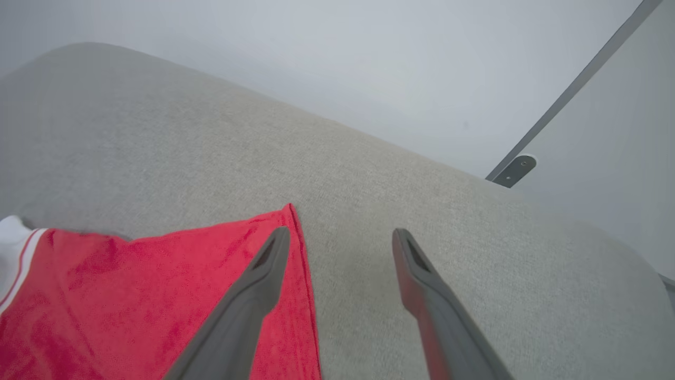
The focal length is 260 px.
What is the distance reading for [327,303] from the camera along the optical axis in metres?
0.25

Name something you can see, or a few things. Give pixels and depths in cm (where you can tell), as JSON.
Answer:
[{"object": "bare cushion", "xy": [369, 174], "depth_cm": 34.2}, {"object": "grey metal strip", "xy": [514, 169], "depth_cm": 53.3}, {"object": "garment", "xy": [131, 295], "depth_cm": 23.1}, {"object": "pale wall", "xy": [316, 63]}]

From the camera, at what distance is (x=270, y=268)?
0.280 ft

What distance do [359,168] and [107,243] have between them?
28.6cm

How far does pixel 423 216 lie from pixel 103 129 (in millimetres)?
436

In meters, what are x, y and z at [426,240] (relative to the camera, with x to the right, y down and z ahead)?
(0.102, 0.059, 0.295)

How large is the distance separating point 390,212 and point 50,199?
39.0 cm

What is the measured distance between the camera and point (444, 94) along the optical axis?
47.3 centimetres

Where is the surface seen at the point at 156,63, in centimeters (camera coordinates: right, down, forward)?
(-31.3, -21.9, 44.4)

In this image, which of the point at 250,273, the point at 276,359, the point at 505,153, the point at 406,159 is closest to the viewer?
the point at 250,273

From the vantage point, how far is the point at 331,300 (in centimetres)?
24.9

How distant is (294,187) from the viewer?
31.5cm

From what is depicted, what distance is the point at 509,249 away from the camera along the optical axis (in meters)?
0.30

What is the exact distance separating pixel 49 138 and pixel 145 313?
11.62 inches

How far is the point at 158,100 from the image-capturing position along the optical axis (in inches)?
15.10

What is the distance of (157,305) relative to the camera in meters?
0.23

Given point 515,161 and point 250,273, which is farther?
point 515,161
